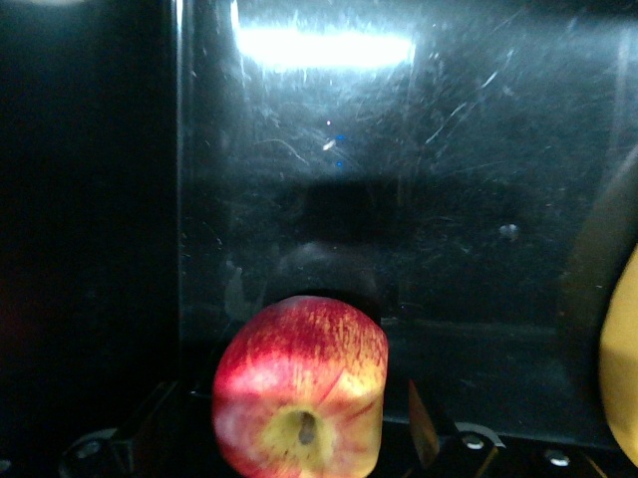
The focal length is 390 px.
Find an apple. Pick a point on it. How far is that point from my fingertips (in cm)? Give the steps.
Where the fingertips would meet: at (297, 389), depth ≈ 16.4 cm
Apple: at (301, 402), depth ≈ 13.0 cm
Forward = object depth − fingertip depth = 13.0 − 16.4 = -3.4 cm
Right of the fingertips ≈ 0.3 cm
Down from the fingertips ≈ -0.8 cm
Distance = √(forward² + right² + down²) = √((-3.4)² + 0.3² + (-0.8)²) = 3.5 cm
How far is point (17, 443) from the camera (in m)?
0.106
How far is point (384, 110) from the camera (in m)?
0.161
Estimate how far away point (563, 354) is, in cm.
18.9
